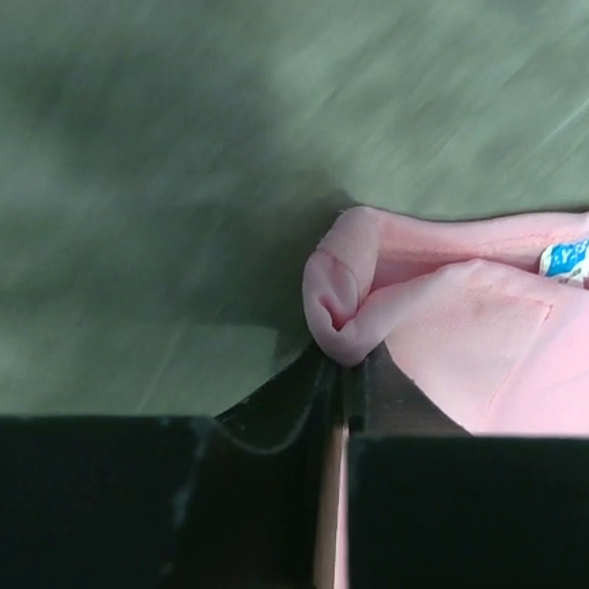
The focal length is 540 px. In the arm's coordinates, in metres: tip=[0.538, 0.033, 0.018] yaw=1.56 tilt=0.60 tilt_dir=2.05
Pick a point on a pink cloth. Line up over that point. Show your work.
Pink cloth: pixel (517, 350)
Where the gripper would land: (346, 320)
Error right in the picture ≈ 0.065 m
Error up in the picture ≈ -0.038 m
Picture right, in the arm's axes = (cos(yaw), sin(yaw)) = (cos(1.56), sin(1.56)) = (0.011, 1.000)
Picture up, in the arm's axes = (-sin(yaw), cos(yaw)) = (-1.000, 0.011)
Move = error right * picture right + error up * picture up = 0.065 * (0.011, 1.000) + (-0.038) * (-1.000, 0.011) = (0.039, 0.065) m
Goal = tip + move = (0.538, 0.033) + (0.039, 0.065) = (0.577, 0.098) m
Distance to move = sqrt(0.039^2 + 0.065^2) = 0.076 m
Lined up to begin with (within 0.02 m)? 0.076 >= 0.02, so no
